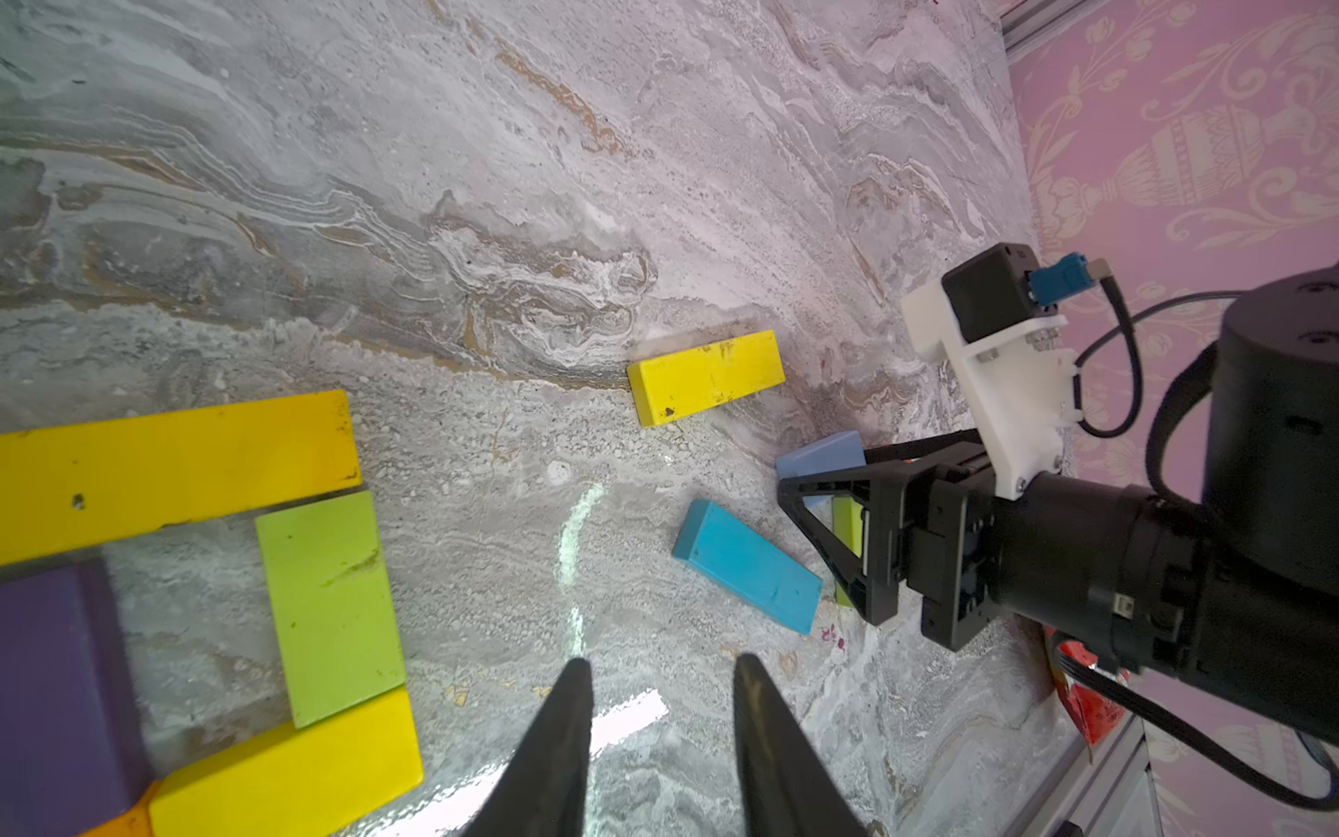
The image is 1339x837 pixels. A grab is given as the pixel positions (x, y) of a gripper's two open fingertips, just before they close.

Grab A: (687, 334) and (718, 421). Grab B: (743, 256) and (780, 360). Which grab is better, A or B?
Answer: A

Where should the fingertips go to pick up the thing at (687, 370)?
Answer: [[693, 327], [718, 425]]

